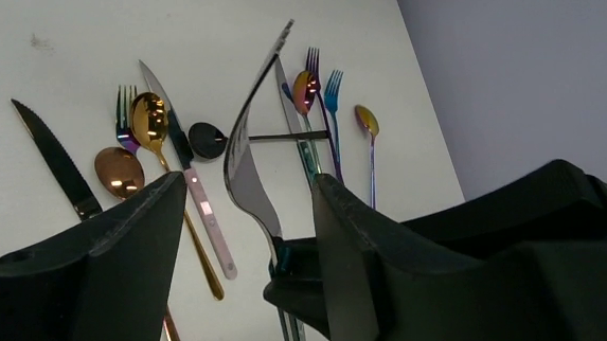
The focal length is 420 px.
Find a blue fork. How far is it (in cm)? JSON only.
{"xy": [125, 92], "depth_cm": 39.4}
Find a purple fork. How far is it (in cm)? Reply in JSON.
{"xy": [314, 53], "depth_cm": 58.0}
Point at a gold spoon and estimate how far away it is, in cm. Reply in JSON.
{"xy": [148, 121], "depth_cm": 38.0}
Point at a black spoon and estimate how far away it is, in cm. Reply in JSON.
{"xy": [208, 140], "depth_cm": 41.9}
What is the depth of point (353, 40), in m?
0.647
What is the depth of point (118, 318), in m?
0.086
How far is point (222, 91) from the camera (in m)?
0.468
